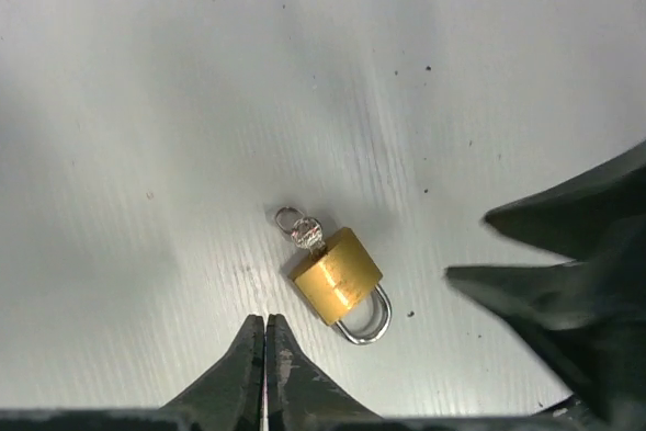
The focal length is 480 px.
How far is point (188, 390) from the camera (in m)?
0.092
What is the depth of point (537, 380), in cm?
28.8
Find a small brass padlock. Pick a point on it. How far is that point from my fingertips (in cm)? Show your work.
Where the fingertips would meet: at (265, 324), depth ≈ 14.9 cm
Small brass padlock: at (337, 276), depth ≈ 21.5 cm
Ahead = object depth − fingertip depth = 21.5 − 14.9 = 6.6 cm
Right of the fingertips ≈ 3.2 cm
Down from the fingertips ≈ -1.3 cm
Straight-line distance = √(ahead² + right² + down²) = √(6.6² + 3.2² + (-1.3)²) = 7.4 cm
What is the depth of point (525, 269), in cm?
15.8
